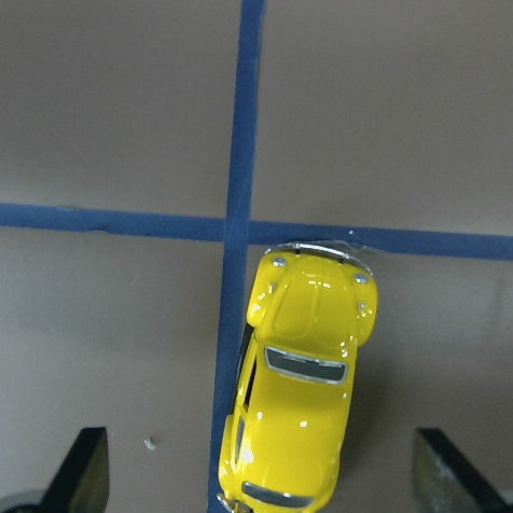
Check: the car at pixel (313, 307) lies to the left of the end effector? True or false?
False.
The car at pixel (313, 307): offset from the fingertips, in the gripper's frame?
Right by 0.8 inches, then up by 1.5 inches, then forward by 0.9 inches.
